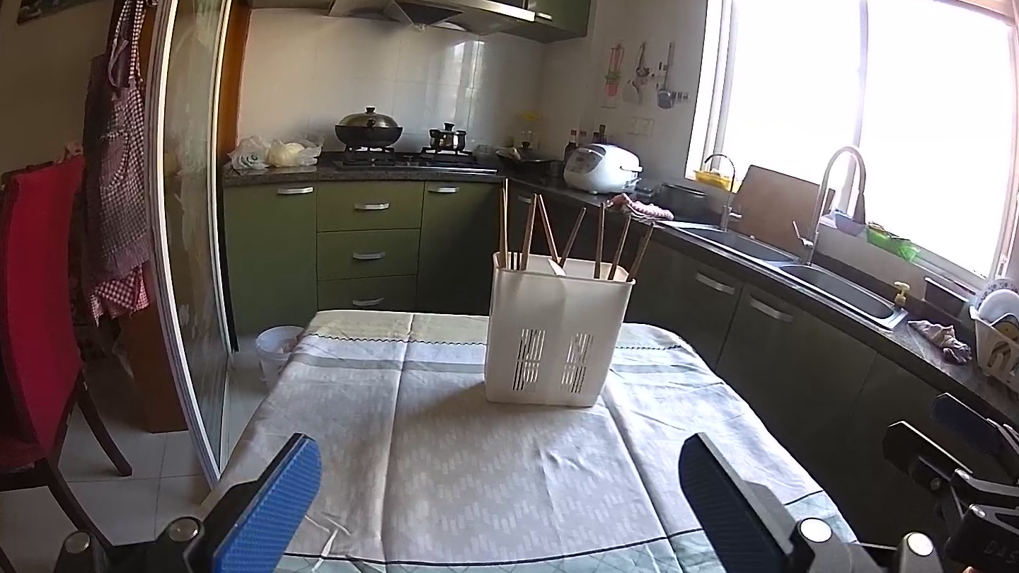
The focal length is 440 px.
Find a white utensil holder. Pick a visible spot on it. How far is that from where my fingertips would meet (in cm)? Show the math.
Where the fingertips would meet: at (497, 432), depth ≈ 13.1 cm
White utensil holder: at (551, 335), depth ≈ 44.6 cm
Ahead = object depth - fingertip depth = 44.6 - 13.1 = 31.5 cm
Right of the fingertips ≈ 5.5 cm
Down from the fingertips ≈ -1.7 cm
Distance = √(ahead² + right² + down²) = √(31.5² + 5.5² + (-1.7)²) = 32.0 cm
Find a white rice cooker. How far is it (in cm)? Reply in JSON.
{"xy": [599, 169], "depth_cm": 165.8}
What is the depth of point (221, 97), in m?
1.439
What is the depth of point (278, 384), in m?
0.448
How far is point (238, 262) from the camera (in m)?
1.561
